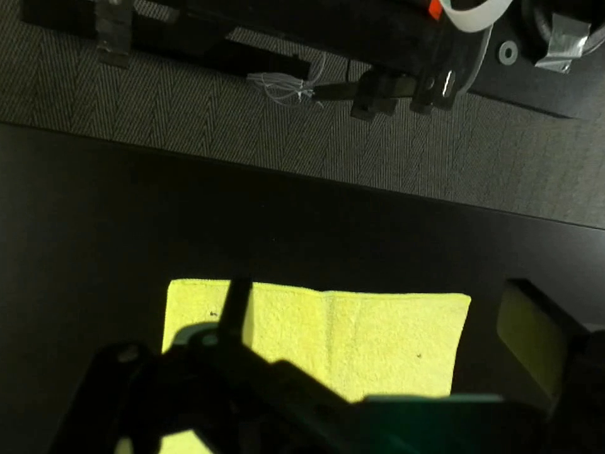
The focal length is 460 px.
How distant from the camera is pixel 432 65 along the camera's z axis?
13.86 inches

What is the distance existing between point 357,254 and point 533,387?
35.3 cm

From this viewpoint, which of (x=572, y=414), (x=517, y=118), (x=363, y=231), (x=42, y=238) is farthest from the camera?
(x=517, y=118)

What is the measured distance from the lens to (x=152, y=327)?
451 millimetres

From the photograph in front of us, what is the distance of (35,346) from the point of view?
41.9 cm

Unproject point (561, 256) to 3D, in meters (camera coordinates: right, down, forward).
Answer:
(0.336, 0.038, 0.609)

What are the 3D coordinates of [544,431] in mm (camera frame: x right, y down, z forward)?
(40, 34, 78)

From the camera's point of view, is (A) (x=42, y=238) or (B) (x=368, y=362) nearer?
(A) (x=42, y=238)

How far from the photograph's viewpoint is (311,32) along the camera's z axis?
34.1 centimetres

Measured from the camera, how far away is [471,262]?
56.3 cm

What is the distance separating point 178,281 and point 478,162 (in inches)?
48.25

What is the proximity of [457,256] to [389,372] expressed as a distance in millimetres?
161

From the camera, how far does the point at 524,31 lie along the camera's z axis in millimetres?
381

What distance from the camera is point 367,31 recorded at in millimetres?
345

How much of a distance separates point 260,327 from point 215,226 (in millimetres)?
120

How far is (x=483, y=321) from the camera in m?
0.591

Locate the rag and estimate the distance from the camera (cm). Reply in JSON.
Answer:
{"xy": [390, 347], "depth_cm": 55.0}

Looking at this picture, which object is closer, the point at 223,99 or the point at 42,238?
the point at 42,238
